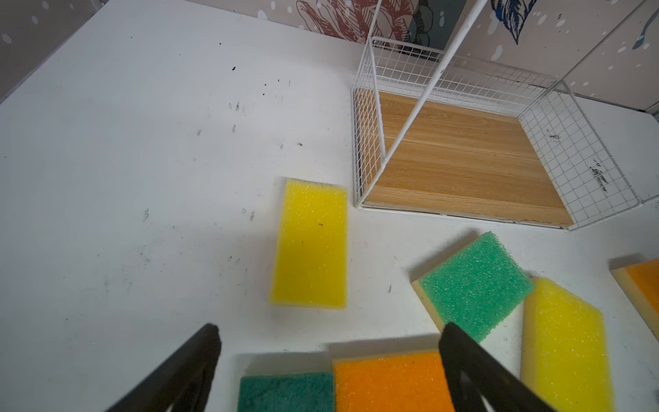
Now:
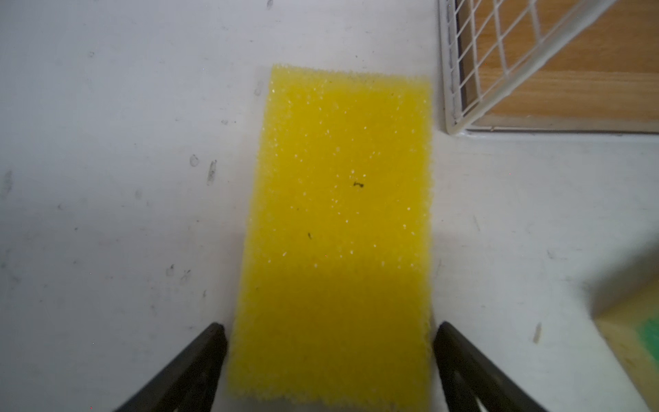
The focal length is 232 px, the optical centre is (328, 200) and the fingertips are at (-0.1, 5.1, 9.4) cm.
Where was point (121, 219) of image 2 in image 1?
[206, 235]
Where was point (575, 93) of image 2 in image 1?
[398, 196]
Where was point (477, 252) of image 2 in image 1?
[366, 255]
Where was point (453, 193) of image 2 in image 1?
[357, 231]
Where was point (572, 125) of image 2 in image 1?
[399, 207]
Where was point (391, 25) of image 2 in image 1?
[333, 162]
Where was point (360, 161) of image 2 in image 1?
[321, 216]
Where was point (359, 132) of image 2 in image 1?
[320, 205]
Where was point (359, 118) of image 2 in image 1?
[321, 200]
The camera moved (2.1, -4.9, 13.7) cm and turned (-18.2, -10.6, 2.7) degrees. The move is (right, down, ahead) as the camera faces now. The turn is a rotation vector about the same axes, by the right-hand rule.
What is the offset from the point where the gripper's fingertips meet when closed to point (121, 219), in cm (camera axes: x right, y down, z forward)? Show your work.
Match in image 1: (206, 235)
Lens distortion: small
With the camera's turn undone = (206, 235) rotated by (18.2, 10.6, -2.7) degrees = (257, 165)
Shift in x = 257 - 121 = 136 px
Pixels from centre = 257 - 328 = -71 px
Depth = (focal length × move right - pixels from centre × move ahead) / shift = (232 × 2.1 - (-71) × 13.7) / 136 = (487.2 - (-972.7)) / 136 = 1459.9 / 136 = 10.7 cm
Right of the camera = (x - centre x) × depth / focal length = (121 - 328) × 10.7 / 232 = -9.5 cm
Down from the camera = (y - centre y) × depth / focal length = (219 - 200) × 10.7 / 232 = 0.9 cm
Offset = (right, down, depth) - fingertips = (-9.5, 0.9, 10.7) - (-0.1, 5.1, 9.4) = (-9.4, -4.2, 1.3) cm
Between the fingers? no
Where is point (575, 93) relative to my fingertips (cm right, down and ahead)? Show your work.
Match in image 1: (398, 196)
Lens distortion: small
With the camera's turn undone = (398, 196) rotated by (18.2, 10.6, -2.7) degrees = (453, 110)
Shift in x = 453 - 575 = -122 px
Pixels from centre = 453 - 328 = 125 px
Depth = (focal length × move right - pixels from centre × move ahead) / shift = (232 × 2.1 - 125 × 13.7) / (-122) = (487.2 - 1712.5) / (-122) = -1225.3 / (-122) = 10.0 cm
Right of the camera ≈ 10.7 cm
Down from the camera ≈ -4.3 cm
Offset = (right, down, depth) - fingertips = (10.7, -4.3, 10.0) - (-0.1, 5.1, 9.4) = (10.8, -9.4, 0.6) cm
Between the fingers? no
